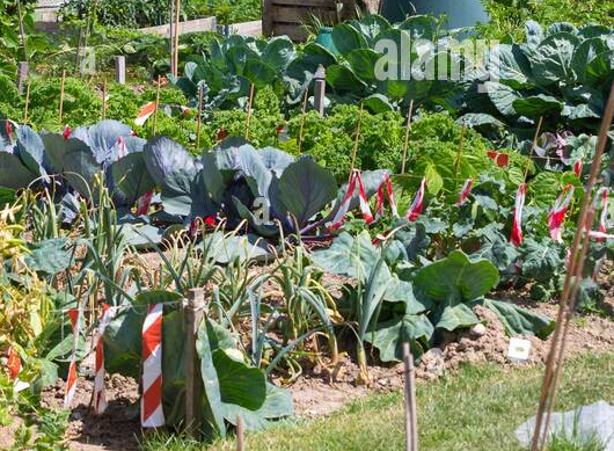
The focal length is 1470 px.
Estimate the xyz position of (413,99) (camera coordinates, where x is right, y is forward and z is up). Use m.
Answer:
(0.54, 7.47, 0.65)

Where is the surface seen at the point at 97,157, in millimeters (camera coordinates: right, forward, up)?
(-914, 6539, 304)

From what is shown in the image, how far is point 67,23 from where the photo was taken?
10.9 m

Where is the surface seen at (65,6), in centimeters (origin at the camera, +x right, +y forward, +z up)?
(-189, 1162, 172)

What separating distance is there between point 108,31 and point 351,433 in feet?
20.3

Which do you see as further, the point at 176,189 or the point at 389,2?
the point at 389,2

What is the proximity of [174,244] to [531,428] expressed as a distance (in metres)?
1.73

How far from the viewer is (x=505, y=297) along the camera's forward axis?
591cm

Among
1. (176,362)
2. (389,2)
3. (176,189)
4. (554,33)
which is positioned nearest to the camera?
(176,362)

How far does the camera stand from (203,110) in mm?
7608

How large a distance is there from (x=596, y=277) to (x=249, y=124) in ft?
6.62

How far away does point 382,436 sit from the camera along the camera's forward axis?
4688 millimetres

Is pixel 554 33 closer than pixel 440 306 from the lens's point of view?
No

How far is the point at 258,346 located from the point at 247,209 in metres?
1.22

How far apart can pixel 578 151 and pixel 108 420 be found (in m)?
2.96

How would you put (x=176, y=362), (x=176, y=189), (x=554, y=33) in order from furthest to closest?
(x=554, y=33) > (x=176, y=189) > (x=176, y=362)

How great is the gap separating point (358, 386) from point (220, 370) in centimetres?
72

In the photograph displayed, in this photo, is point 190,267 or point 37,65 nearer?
point 190,267

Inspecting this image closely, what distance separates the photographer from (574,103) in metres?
7.38

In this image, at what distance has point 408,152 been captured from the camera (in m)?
6.69

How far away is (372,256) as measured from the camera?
545 centimetres

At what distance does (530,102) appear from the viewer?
7337 mm

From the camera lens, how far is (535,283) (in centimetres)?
586
